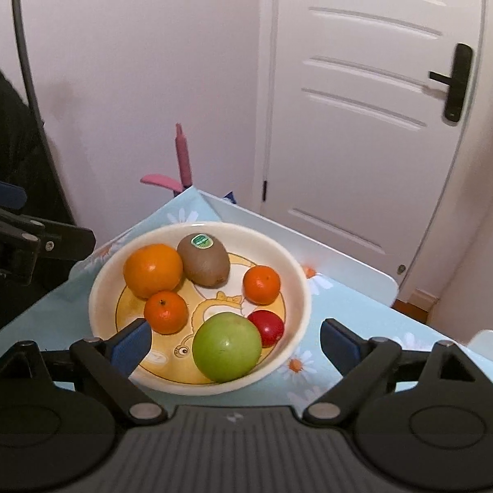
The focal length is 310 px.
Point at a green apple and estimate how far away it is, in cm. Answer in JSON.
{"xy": [226, 347], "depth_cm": 21.1}
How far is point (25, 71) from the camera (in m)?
0.327
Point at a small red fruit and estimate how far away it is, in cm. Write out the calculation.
Location: (267, 327)
Endpoints: (259, 310), (277, 342)
Size in the image = √((277 − 259)² + (342 − 310)²) = 37 px
True size ≈ 3.2 cm
Distance from the camera = focal length × true size / size in the image = 310 × 3.2 / 37 = 26.8 cm
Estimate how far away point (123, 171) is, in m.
0.825
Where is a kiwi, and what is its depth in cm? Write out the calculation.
Location: (203, 265)
Endpoints: (196, 233), (213, 288)
Size in the image = √((213 − 196)² + (288 − 233)²) = 58 px
True size ≈ 5.9 cm
Distance from the camera = focal length × true size / size in the image = 310 × 5.9 / 58 = 31.5 cm
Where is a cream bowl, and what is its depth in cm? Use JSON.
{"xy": [301, 286], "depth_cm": 27.6}
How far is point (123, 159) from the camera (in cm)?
80.6
